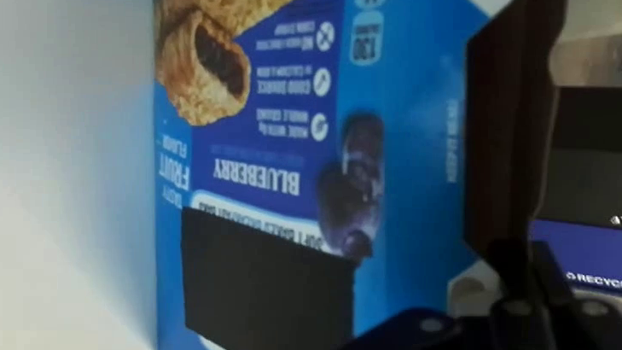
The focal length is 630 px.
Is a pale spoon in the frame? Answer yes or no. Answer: No
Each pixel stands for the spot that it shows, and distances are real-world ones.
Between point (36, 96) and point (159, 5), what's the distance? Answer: 5.5 centimetres or so.
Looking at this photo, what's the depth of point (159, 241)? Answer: About 26.4 centimetres.
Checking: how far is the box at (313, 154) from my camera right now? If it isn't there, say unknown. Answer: Roughly 17.7 centimetres.
